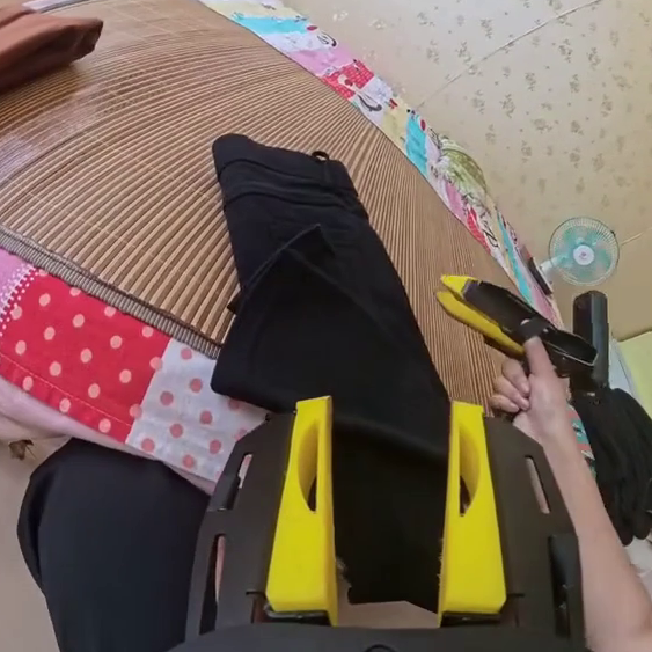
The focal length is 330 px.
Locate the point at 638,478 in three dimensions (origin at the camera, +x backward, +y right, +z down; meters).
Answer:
(-0.395, 0.616, 0.271)

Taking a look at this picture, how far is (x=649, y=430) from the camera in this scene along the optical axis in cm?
44.9

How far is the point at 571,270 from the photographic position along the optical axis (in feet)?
4.138

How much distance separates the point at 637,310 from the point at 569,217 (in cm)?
92.7

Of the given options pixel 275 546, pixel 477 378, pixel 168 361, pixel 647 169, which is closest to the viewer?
pixel 275 546

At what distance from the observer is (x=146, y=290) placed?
0.687 feet

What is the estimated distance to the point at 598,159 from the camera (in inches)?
42.23

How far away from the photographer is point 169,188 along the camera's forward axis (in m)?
0.266

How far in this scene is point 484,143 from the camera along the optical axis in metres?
1.202

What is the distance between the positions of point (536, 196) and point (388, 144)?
101.1cm

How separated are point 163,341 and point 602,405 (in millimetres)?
839

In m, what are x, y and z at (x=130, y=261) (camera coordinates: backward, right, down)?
(-0.213, -0.137, -0.051)

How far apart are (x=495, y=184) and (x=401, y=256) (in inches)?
46.56

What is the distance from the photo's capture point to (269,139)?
0.415m

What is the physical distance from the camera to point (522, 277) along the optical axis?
109.4cm

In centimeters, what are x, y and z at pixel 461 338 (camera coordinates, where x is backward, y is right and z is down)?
(-48.8, 21.2, 1.5)

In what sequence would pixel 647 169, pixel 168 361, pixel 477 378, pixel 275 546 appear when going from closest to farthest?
1. pixel 275 546
2. pixel 168 361
3. pixel 477 378
4. pixel 647 169

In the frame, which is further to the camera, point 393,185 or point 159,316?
point 393,185

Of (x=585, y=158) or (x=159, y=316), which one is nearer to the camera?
(x=159, y=316)

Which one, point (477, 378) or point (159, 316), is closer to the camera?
point (159, 316)

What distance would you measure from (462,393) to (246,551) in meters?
0.403

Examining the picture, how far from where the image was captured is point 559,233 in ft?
4.051

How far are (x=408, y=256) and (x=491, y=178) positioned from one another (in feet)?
3.766
